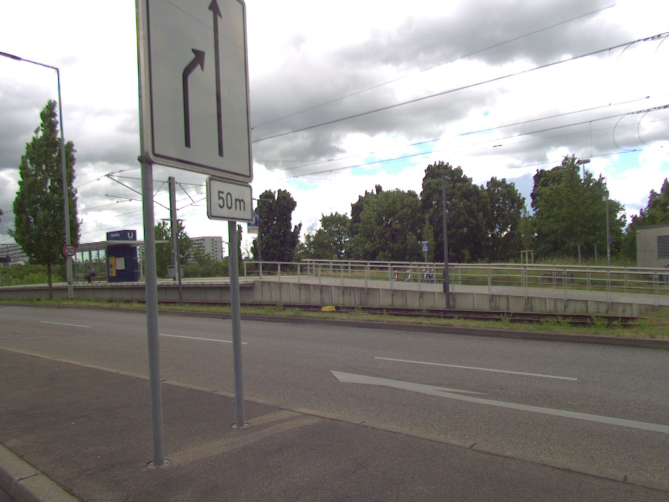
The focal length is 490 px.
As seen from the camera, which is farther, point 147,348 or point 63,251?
point 63,251

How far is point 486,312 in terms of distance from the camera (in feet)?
52.4

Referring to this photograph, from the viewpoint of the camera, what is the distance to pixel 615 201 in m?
29.0

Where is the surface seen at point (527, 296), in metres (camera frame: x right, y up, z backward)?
(6.38, -1.46, -16.46)

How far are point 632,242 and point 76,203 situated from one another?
36619 mm

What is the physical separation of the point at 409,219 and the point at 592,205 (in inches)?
666

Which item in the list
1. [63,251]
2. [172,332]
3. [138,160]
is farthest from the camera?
[63,251]

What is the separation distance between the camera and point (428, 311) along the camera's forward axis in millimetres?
16667

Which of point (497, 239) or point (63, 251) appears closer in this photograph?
point (63, 251)

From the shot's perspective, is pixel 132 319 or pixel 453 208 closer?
pixel 132 319

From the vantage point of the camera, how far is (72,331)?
12.8 meters

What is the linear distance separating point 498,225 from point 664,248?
788 inches

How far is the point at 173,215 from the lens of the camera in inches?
1217

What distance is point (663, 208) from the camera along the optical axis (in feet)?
138

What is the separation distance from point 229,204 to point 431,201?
41489mm

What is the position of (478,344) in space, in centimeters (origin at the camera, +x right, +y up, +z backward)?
(273, -173, -939)

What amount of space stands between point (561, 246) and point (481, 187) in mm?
10723

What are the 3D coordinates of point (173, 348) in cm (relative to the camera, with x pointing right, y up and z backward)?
(-320, -187, -966)

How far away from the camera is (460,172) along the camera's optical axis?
46755 mm

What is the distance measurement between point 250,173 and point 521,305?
14355 millimetres

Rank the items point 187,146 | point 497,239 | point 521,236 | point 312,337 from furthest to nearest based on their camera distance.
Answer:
point 497,239
point 521,236
point 312,337
point 187,146

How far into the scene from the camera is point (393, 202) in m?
45.1

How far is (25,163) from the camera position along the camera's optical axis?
26.7 metres
